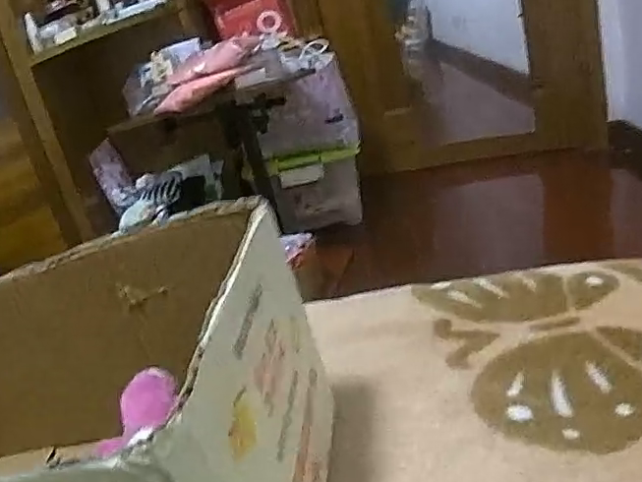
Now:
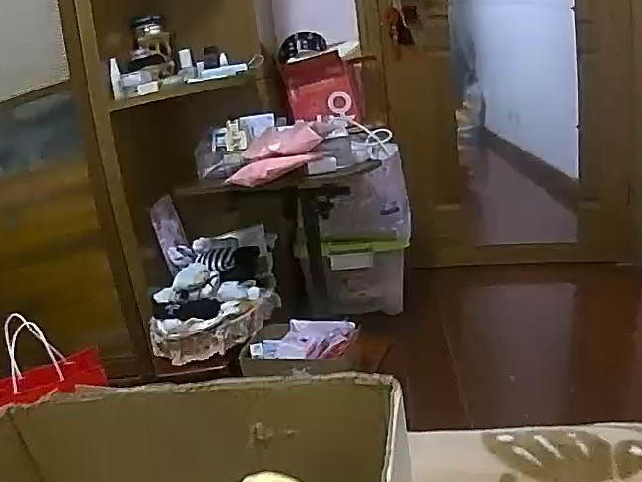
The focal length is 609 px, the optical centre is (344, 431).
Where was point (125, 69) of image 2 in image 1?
[41, 22]
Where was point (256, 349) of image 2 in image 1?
hidden
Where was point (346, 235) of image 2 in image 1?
[291, 150]
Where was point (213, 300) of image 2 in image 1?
hidden
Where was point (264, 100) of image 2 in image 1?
[190, 30]
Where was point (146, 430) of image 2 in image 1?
[20, 323]
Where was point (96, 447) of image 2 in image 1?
out of view
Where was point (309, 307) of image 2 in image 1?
hidden
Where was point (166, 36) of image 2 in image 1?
out of view
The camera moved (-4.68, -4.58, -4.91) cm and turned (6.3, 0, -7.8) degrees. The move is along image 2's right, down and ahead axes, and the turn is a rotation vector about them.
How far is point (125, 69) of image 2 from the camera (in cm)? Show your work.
Same point in image 1: (41, 22)
Lens distortion: too large to triangulate
Estimated depth ≈ 114.8 cm
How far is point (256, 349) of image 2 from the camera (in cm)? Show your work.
Same point in image 1: hidden, so can't triangulate
Estimated depth ≈ 131.1 cm
